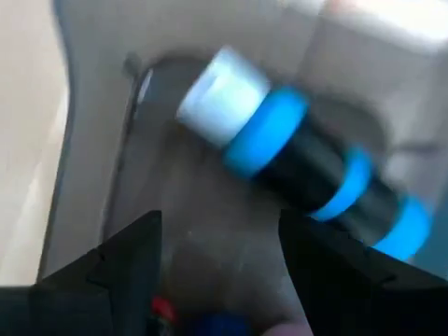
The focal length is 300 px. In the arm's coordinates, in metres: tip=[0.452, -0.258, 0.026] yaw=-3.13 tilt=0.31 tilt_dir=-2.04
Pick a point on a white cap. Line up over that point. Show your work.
White cap: pixel (224, 97)
Going straight down, the gripper lands at: (212, 203)
Offset right in the image ≈ -0.003 m
Offset up in the image ≈ 0.043 m
Image right, in the arm's axes = (cos(yaw), sin(yaw)) = (cos(-3.13), sin(-3.13)) = (-1.000, -0.012)
Image up, in the arm's axes = (-sin(yaw), cos(yaw)) = (0.012, -1.000)
Move = offset right * image right + offset up * image up = -0.003 * (-1.000, -0.012) + 0.043 * (0.012, -1.000) = (0.004, -0.043) m
Goal = tip + move = (0.452, -0.258) + (0.004, -0.043) = (0.456, -0.301) m
Length of the move = sqrt(0.004^2 + (-0.043)^2) = 0.043 m
Lined up before moving (within 0.02 m)? 0.043 >= 0.02, so no
